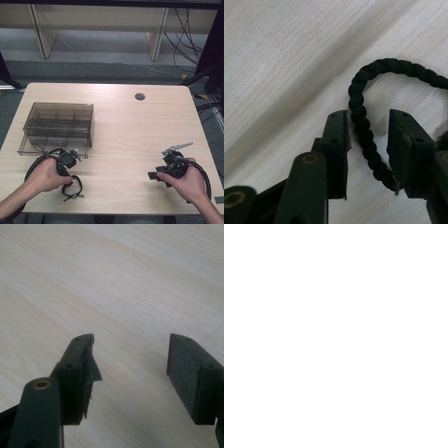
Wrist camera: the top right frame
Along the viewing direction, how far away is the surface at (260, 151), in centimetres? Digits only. 12.4
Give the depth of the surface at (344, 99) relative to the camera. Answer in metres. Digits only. 0.117
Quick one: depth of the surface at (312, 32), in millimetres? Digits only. 110
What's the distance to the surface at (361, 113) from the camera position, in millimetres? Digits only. 115
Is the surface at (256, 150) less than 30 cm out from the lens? yes
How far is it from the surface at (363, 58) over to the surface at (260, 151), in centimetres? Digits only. 8.1
